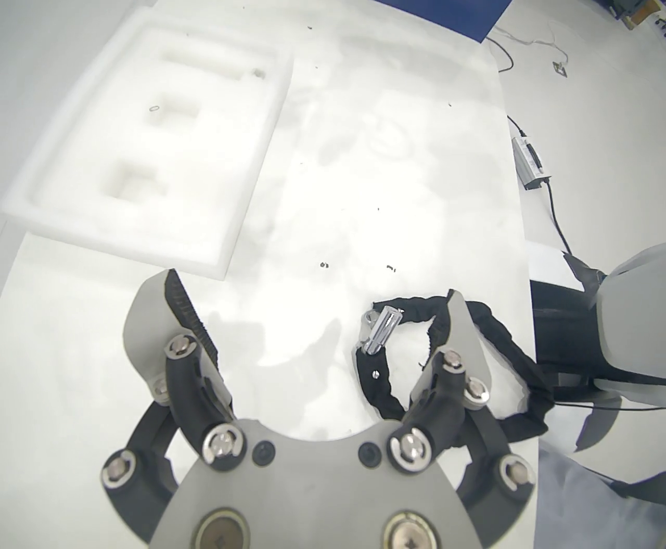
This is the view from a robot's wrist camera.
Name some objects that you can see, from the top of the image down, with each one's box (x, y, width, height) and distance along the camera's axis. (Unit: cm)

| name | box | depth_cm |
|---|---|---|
| white foam tray | [3, 9, 290, 270] | 23.8 |
| silver power adapter | [512, 137, 38, 53] | 118.4 |
| small metal screw | [170, 336, 20, 19] | 8.2 |
| small metal screw | [443, 350, 19, 19] | 8.5 |
| small metal screw | [209, 432, 27, 26] | 5.8 |
| small metal screw | [400, 433, 25, 29] | 5.8 |
| small metal screw | [106, 456, 23, 26] | 6.4 |
| small metal screw | [507, 462, 22, 23] | 6.2 |

